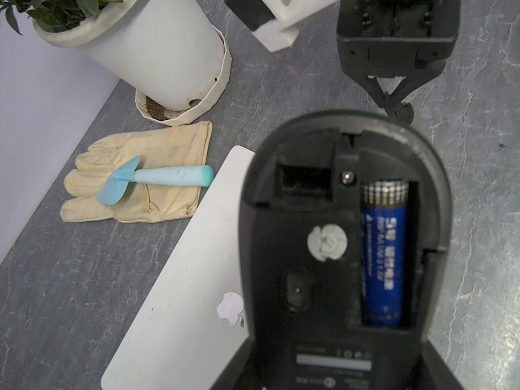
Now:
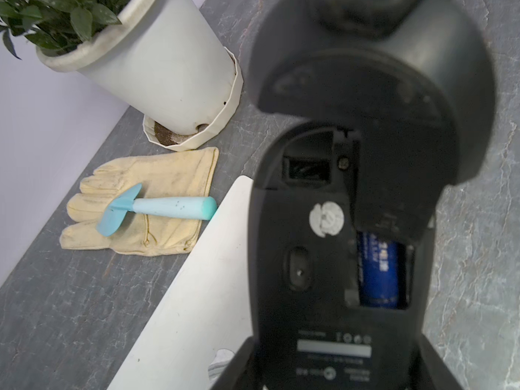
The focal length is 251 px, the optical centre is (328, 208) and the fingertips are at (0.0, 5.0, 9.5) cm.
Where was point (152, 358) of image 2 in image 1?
[164, 306]
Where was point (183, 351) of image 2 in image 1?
[194, 299]
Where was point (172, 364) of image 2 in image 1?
[184, 310]
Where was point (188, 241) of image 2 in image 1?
[190, 207]
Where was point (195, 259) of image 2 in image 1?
[197, 221]
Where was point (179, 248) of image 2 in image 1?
[182, 213]
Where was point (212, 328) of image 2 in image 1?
[219, 277]
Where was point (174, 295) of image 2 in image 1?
[180, 254]
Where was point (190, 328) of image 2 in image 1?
[198, 279]
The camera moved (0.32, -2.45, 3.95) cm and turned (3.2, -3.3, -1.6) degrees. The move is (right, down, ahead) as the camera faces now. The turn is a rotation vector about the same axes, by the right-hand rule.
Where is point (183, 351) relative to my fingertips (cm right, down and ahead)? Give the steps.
In image 1: (194, 299)
Lens distortion: small
Without the rotation = (194, 299) rotated by (-3.2, 3.3, 1.6) degrees = (207, 309)
Parallax in y = 309 - 351 = -42 px
Pixels from centre = 309 - 208 = 101 px
Depth = (focal length * move down - pixels from centre * move ahead) / parallax = (251 * (-2.45) - 101 * 3.95) / (-42) = (-614.95 - 398.95) / (-42) = -1013.9 / (-42) = 24.1 cm
Right of the camera ~ -14.0 cm
Down from the camera ~ 13.0 cm
Offset = (right, down, depth) - fingertips = (-14.0, 13.0, 24.1) - (0.0, 5.0, 9.5) = (-14.0, 8.0, 14.6) cm
Is that point where the fingertips would close? no
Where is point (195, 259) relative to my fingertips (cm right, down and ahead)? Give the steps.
In image 1: (197, 221)
Lens distortion: small, but non-square pixels can throw off triangulation
Depth ~ 27.6 cm
Right of the camera ~ -14.6 cm
Down from the camera ~ 5.3 cm
Offset = (right, down, depth) - fingertips = (-14.6, 5.3, 27.6) - (0.0, 5.0, 9.5) = (-14.6, 0.3, 18.1) cm
Is that point where the fingertips would close? no
